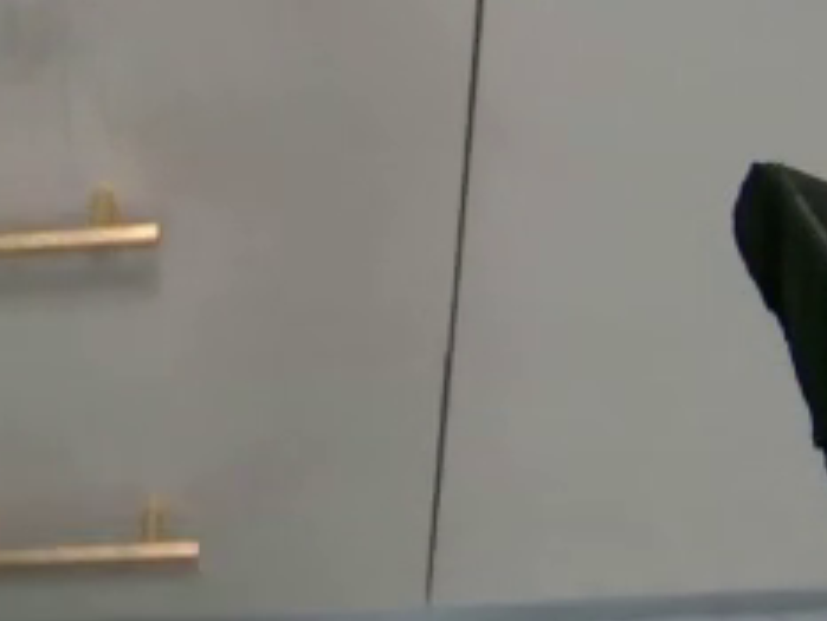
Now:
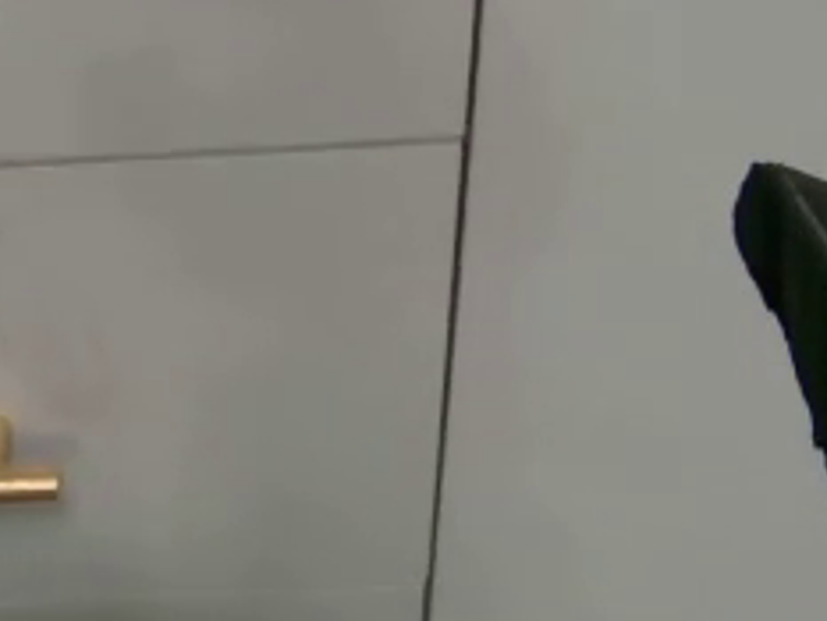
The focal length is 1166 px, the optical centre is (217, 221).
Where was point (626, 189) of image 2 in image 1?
out of view
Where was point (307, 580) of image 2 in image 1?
[346, 358]
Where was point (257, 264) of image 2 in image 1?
[315, 49]
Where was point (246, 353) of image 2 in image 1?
[304, 132]
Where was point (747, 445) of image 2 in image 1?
[711, 229]
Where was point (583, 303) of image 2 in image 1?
[574, 90]
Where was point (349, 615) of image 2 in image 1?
[380, 396]
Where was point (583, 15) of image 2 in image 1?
out of view
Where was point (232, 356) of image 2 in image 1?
[292, 135]
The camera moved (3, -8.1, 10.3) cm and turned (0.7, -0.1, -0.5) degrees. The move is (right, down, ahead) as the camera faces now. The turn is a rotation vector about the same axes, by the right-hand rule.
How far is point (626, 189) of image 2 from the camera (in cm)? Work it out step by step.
In image 1: out of view, so can't triangulate
Estimated depth ≈ 38.3 cm
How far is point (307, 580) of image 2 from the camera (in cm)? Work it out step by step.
In image 1: (346, 358)
Lens distortion: small
Corrected for the turn = (346, 358) rotated by (-0.7, 0.1, 0.5) degrees = (347, 374)
Parallax in y = 374 - 580 = -206 px
Pixels from centre = 374 - 221 = 153 px
Depth = (focal length * move down - pixels from centre * move ahead) / parallax = (1166 * (-8.1) - 153 * 10.3) / (-206) = (-9444.6 - 1575.9) / (-206) = -11020.5 / (-206) = 53.5 cm
